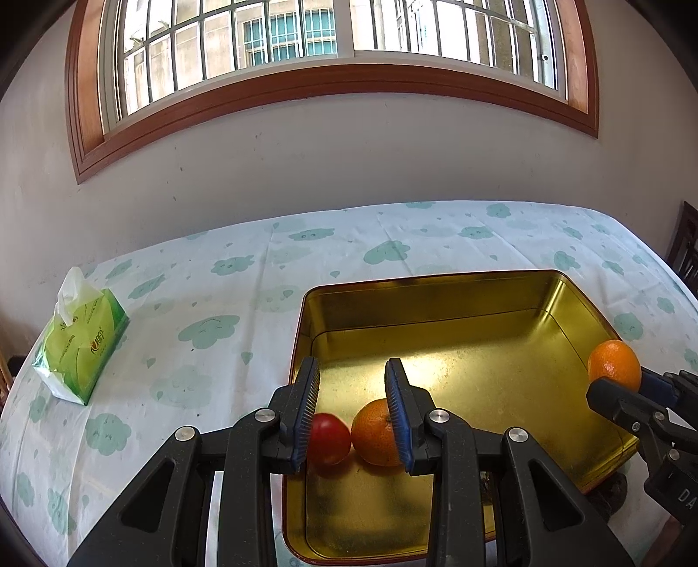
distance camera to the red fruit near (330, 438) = 12.8 centimeters
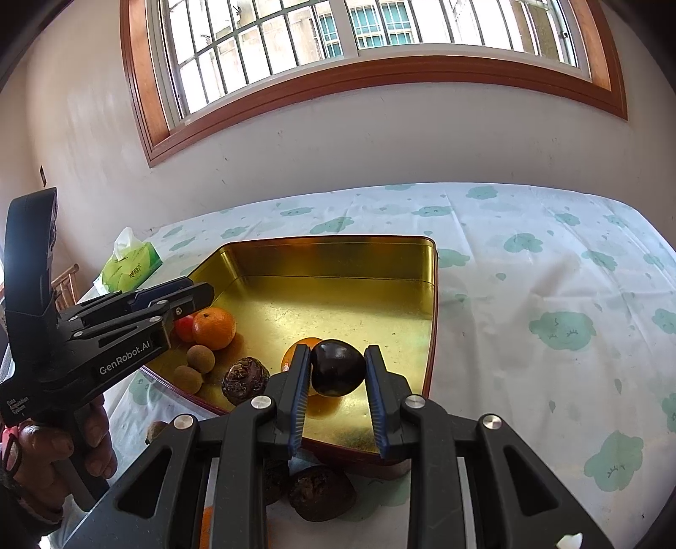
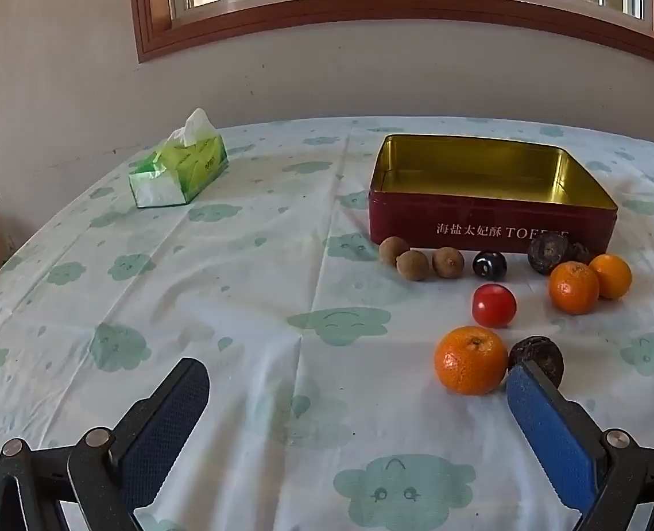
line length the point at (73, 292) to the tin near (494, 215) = 41.9 centimeters
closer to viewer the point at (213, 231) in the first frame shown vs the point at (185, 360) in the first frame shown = the point at (185, 360) in the first frame shown
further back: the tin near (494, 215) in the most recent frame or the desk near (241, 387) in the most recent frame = the tin
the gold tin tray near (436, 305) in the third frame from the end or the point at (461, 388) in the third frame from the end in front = the point at (461, 388) in the third frame from the end
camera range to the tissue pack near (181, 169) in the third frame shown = 42.1 centimeters
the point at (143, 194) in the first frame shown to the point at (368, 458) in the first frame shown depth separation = 35.2 centimeters
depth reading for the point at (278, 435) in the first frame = 7.5 centimeters
